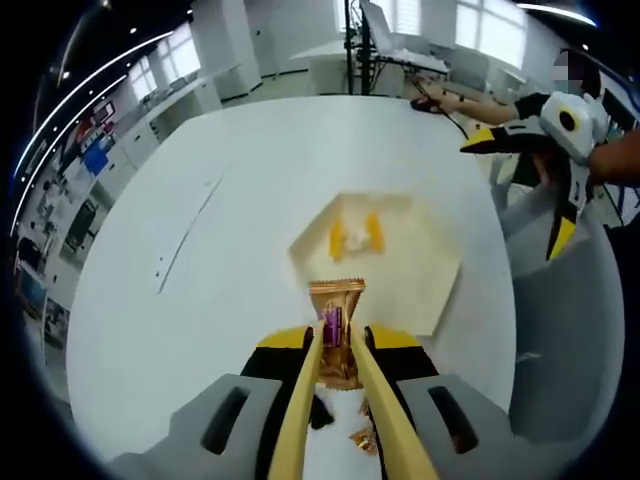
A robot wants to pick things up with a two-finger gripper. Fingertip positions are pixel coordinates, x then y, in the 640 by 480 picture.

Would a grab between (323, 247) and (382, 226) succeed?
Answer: Yes

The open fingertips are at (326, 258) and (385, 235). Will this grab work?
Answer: Yes

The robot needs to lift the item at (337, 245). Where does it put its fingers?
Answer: [[348, 220], [361, 258]]

